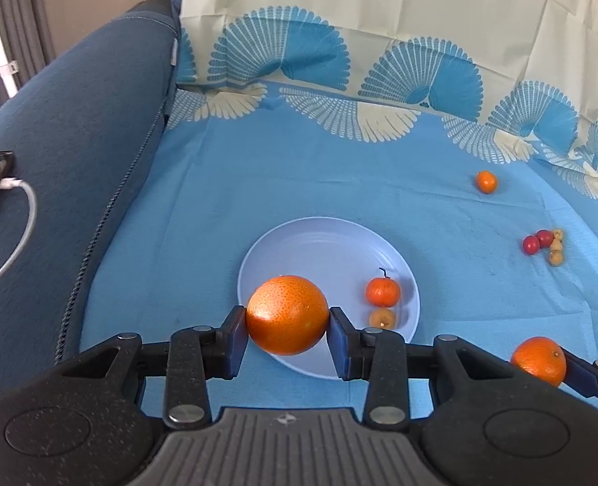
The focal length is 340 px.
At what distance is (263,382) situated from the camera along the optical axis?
12.00 inches

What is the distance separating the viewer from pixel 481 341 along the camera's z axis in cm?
35.3

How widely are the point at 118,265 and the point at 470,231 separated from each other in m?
0.467

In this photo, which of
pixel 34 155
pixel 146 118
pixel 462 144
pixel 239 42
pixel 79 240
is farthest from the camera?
pixel 462 144

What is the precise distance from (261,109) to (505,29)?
522mm

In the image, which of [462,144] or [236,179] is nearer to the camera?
[236,179]

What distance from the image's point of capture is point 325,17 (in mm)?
497

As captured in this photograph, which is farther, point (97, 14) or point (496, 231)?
point (97, 14)

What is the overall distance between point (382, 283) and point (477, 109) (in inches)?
19.80

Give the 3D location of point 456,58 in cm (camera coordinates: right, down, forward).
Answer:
(31.0, -35.4, 54.3)

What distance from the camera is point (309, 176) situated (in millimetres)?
481

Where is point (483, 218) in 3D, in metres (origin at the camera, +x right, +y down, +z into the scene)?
(0.289, -0.036, 0.478)

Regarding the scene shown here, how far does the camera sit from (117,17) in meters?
0.485

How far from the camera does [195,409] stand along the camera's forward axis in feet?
0.206

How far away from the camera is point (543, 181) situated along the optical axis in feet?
1.713

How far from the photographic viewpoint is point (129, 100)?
391 millimetres

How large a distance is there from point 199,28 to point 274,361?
1.750 feet

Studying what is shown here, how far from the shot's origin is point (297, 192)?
46.0 cm

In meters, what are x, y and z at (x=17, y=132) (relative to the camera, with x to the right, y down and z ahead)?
(-0.289, -0.111, 0.248)

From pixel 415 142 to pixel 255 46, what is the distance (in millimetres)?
330

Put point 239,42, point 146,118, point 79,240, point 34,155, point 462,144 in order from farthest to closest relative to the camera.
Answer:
point 462,144 → point 239,42 → point 146,118 → point 79,240 → point 34,155

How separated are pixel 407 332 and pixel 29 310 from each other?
1.181 ft
